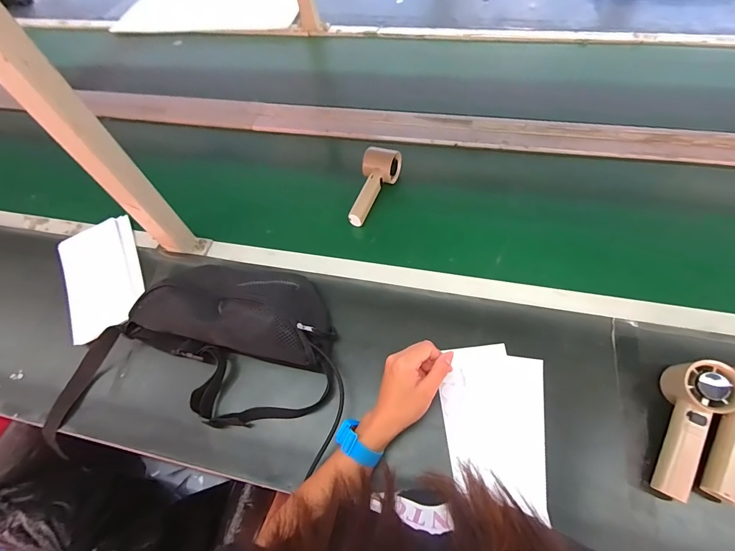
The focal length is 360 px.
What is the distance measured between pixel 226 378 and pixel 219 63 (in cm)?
88.5

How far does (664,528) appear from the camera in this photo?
0.371m

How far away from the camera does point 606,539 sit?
14.94 inches

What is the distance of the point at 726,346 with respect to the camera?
0.444m

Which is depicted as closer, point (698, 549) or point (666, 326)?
point (698, 549)

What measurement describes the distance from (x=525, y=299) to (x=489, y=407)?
165 mm

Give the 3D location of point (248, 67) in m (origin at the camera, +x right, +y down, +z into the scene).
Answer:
(-0.321, -0.565, 1.001)

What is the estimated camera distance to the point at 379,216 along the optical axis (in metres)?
0.639

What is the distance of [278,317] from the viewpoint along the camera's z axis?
471 millimetres

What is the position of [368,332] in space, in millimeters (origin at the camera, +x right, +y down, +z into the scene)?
(2, 86, 526)

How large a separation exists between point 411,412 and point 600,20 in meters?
1.047

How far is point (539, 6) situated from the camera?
94.9cm

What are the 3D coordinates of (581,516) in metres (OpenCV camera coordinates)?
(0.245, 0.276, 0.391)

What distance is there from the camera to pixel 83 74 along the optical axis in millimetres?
824

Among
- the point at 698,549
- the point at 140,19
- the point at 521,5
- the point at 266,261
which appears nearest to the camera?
the point at 698,549

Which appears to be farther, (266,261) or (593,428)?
(266,261)

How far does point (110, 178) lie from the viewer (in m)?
0.485

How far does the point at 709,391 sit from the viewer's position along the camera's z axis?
385 mm

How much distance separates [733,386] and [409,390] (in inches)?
14.11

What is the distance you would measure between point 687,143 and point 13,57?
0.960 m

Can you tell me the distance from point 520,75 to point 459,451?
978 millimetres

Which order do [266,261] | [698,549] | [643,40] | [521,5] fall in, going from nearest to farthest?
[698,549]
[266,261]
[643,40]
[521,5]

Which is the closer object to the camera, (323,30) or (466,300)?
(466,300)
